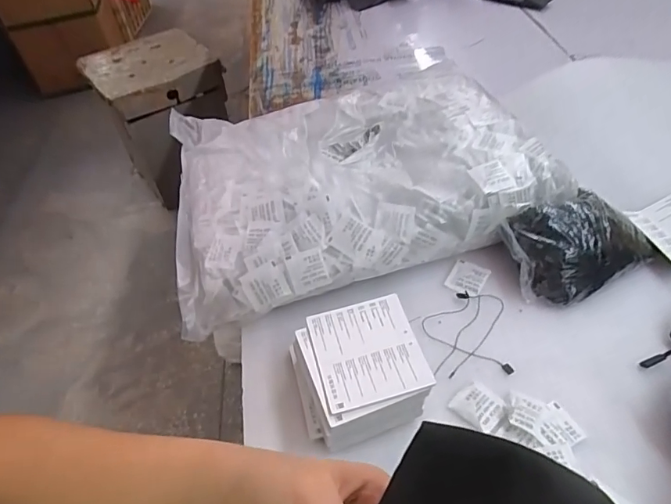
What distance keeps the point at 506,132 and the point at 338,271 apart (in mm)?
275

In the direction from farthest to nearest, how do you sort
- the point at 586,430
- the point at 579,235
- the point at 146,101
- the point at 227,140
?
the point at 146,101
the point at 227,140
the point at 579,235
the point at 586,430

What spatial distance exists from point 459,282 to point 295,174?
221mm

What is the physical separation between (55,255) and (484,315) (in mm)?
1881

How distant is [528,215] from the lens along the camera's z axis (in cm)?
50.8

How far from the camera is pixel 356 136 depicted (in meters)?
0.616

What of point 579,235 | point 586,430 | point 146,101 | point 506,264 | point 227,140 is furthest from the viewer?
point 146,101

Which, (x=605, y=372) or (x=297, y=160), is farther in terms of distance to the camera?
(x=297, y=160)

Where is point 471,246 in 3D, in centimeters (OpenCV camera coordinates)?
(15.4, -0.7, 54.1)

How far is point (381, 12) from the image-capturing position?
3.793 feet

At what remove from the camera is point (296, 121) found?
25.23 inches

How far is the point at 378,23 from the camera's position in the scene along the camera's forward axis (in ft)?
3.722

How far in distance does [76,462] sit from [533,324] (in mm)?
419

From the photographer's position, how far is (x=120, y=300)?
1.606 m

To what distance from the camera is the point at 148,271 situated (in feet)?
6.178

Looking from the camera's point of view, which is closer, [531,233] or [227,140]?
[531,233]

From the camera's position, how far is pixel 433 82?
2.257ft

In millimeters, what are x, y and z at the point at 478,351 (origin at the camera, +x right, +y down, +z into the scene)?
(142, 99, 475)

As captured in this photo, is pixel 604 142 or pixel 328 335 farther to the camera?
pixel 604 142

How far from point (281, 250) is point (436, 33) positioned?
2.840 feet

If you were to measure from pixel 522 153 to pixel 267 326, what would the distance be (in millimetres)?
349

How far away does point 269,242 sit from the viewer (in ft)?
1.663

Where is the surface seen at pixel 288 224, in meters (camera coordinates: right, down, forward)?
(-0.050, -0.030, 0.507)
